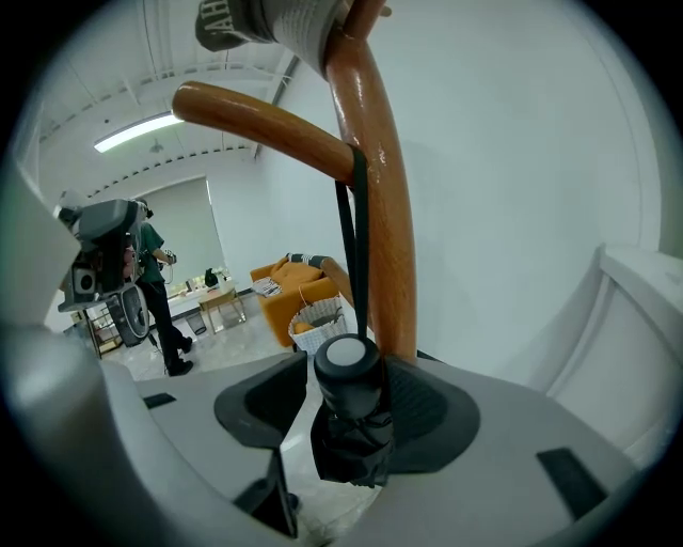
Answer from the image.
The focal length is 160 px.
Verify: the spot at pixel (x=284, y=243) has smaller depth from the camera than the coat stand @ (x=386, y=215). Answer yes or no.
No

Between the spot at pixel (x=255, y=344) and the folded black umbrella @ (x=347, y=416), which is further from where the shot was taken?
spot at pixel (x=255, y=344)

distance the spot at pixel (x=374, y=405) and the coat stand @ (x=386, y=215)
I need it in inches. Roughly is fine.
5

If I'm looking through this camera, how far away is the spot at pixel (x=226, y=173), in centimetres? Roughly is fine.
249

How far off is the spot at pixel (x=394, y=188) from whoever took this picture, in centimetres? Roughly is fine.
8

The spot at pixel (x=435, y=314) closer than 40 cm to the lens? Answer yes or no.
No

